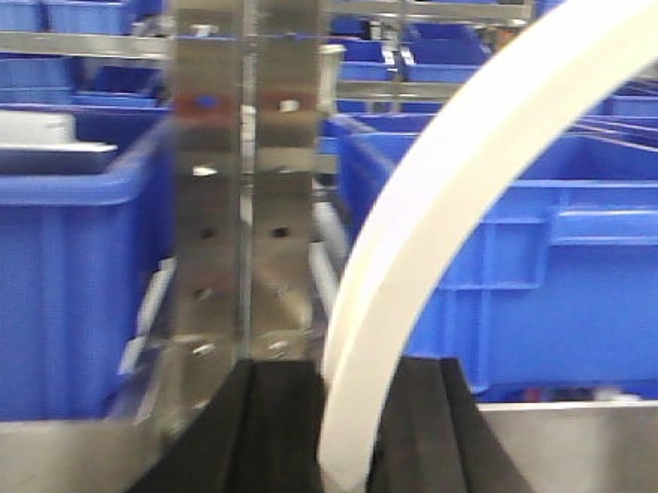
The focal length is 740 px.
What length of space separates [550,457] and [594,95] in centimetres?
51.6

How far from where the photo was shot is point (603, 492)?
1.847ft

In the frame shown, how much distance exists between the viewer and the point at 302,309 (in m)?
0.573

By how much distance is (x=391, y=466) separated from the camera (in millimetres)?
89

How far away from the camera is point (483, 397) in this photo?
0.554 metres

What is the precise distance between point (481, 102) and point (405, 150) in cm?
71.8

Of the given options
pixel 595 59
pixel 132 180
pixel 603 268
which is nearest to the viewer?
pixel 595 59

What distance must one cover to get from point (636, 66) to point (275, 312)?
49.3cm

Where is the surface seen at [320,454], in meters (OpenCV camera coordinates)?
(-0.001, 0.026, 0.094)

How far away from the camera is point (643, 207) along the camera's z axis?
20.72 inches

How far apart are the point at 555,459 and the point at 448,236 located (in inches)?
20.19

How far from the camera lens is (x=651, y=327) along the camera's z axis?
556 millimetres

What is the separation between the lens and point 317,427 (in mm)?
97

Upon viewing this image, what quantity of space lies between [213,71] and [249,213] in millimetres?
106

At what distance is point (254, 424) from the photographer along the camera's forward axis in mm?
98

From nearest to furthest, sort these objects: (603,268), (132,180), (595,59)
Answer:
(595,59) < (132,180) < (603,268)

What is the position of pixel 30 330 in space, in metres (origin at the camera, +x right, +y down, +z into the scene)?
(-0.184, 0.051, 0.465)

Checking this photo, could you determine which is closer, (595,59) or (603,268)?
(595,59)

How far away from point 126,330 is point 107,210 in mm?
116

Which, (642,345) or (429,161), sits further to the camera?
(642,345)

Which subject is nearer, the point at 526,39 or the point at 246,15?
the point at 526,39

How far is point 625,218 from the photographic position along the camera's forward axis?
508 mm

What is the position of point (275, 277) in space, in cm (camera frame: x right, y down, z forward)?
(-4.1, 2.4, 56.0)
